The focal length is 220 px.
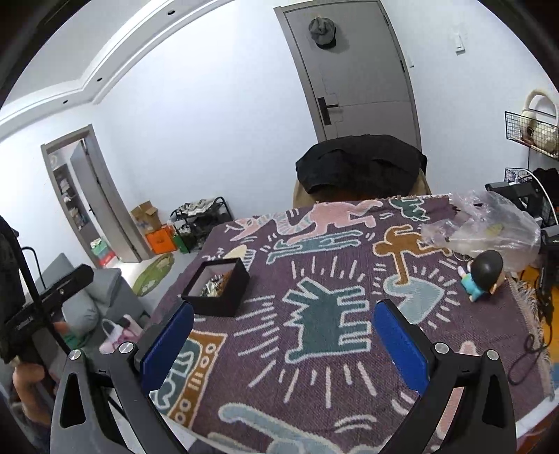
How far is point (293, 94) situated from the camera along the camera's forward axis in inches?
56.52

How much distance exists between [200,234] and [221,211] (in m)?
0.356

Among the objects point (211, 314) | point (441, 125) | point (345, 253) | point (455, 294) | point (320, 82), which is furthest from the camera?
point (320, 82)

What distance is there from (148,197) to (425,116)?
117.37 inches

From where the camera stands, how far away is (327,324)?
32.3cm

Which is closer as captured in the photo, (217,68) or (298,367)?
(298,367)

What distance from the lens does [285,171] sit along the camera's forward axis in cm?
184.2

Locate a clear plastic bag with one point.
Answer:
(489, 227)

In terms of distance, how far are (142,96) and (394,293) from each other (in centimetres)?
261.6

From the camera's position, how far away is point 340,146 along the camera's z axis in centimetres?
74.5

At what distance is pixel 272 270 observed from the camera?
0.481 metres

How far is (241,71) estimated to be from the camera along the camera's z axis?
135.9 cm

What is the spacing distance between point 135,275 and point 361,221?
283.2cm

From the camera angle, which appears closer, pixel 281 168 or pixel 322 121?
pixel 322 121

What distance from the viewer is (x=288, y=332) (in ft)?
1.083

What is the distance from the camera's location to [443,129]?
0.958 meters

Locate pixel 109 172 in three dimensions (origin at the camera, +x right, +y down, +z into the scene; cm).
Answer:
(-232.4, -91.0, 208.5)

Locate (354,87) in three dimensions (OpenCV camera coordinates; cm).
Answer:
(55.7, -119.2, 130.3)
